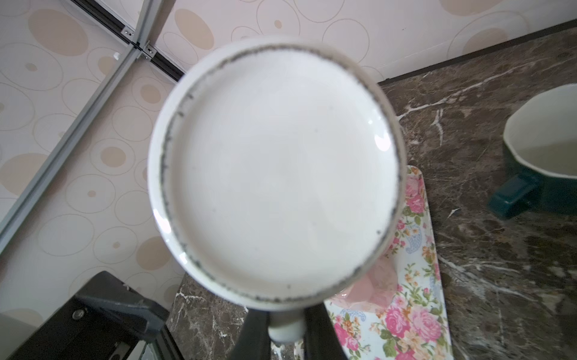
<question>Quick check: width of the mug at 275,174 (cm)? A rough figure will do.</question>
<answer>7</answer>
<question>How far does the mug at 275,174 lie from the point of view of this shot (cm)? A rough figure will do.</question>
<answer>6</answer>
